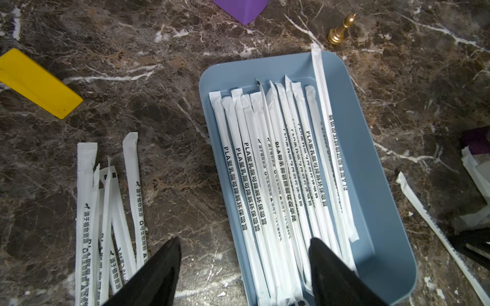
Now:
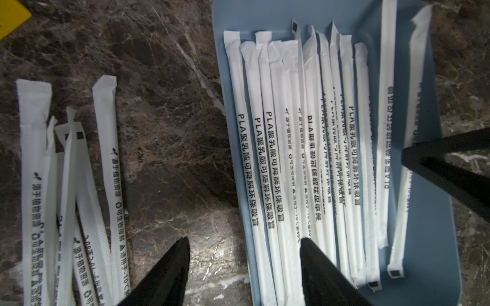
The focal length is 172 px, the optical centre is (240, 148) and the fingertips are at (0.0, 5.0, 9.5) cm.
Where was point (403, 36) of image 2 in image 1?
[333, 81]
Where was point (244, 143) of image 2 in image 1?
[230, 167]
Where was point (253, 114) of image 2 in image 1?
[234, 146]
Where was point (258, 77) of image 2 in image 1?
[236, 119]
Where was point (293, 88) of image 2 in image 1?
[262, 124]
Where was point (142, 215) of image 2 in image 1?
[158, 230]
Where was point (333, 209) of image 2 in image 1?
[305, 211]
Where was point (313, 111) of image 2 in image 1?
[279, 138]
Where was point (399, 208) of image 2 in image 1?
[360, 205]
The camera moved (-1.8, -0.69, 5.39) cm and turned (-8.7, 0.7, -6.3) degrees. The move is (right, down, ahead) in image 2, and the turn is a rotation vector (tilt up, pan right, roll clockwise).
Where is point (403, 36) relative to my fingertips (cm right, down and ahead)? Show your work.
Match in image 1: (333, 81)
Lens distortion: small
With the camera's turn undone = (333, 81) rotated by (8.7, -0.7, 6.3) degrees = (345, 61)
Shift in x = 345 - 403 = -58 px
Pixels from centre = 345 - 240 = 105 px
Depth = (focal length * move right - pixels from centre * move ahead) / shift = (172 * (-1.8) - 105 * 5.39) / (-58) = (-309.6 - 565.95) / (-58) = -875.55 / (-58) = 15.1 cm
Right of the camera: about 14.4 cm
Down from the camera: about -9.2 cm
Offset = (right, down, depth) - fingertips = (14.4, -9.2, 15.1) - (0.0, 5.0, 9.5) = (14.4, -14.2, 5.6) cm
Is that point where the fingertips would close? no
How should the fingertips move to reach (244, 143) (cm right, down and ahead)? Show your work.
Match in image 1: (230, 167)
Lens distortion: small
With the camera's turn undone = (230, 167) rotated by (8.7, -0.7, 6.3) degrees = (227, 140)
Shift in x = 227 - 244 = -17 px
Pixels from centre = 227 - 240 = -13 px
Depth = (focal length * move right - pixels from centre * move ahead) / shift = (172 * (-1.8) - (-13) * 5.39) / (-17) = (-309.6 - (-70.07)) / (-17) = -239.53 / (-17) = 14.1 cm
Right of the camera = (x - centre x) * depth / focal length = (244 - 240) * 14.1 / 172 = 0.3 cm
Down from the camera = (y - centre y) * depth / focal length = (143 - 148) * 14.1 / 172 = -0.4 cm
Offset = (right, down, depth) - fingertips = (0.3, -0.4, 14.1) - (0.0, 5.0, 9.5) = (0.3, -5.4, 4.6) cm
Is that point where the fingertips would close? no
